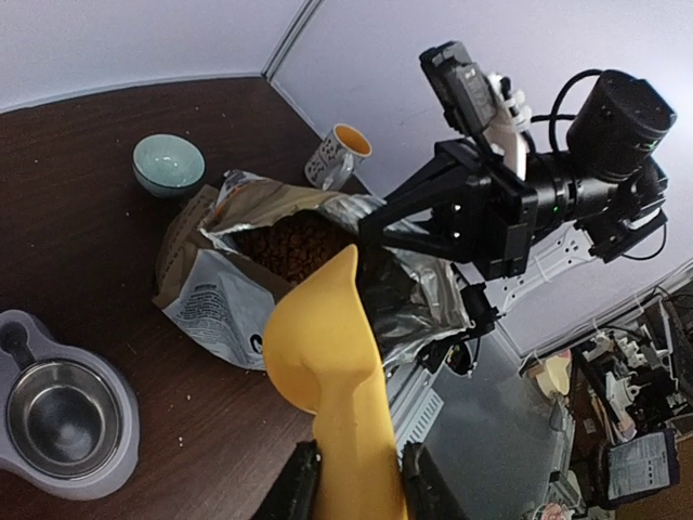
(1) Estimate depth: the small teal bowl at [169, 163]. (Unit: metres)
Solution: 0.490 m
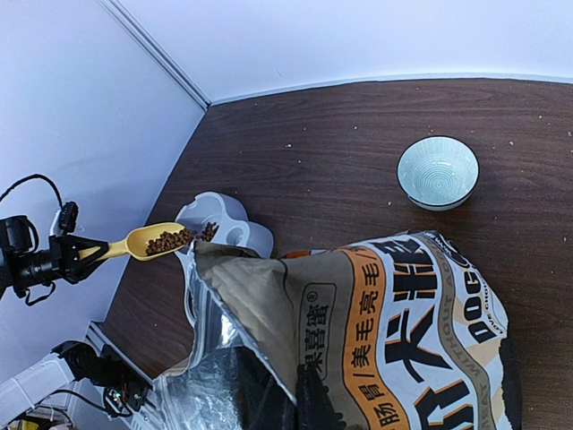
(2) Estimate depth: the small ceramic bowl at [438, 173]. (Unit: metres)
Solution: 0.390 m
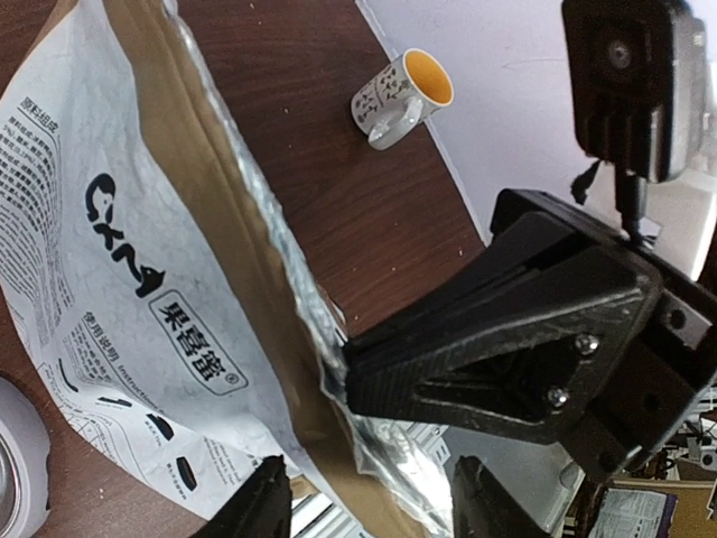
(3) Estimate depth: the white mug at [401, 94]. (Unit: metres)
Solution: 0.417 m
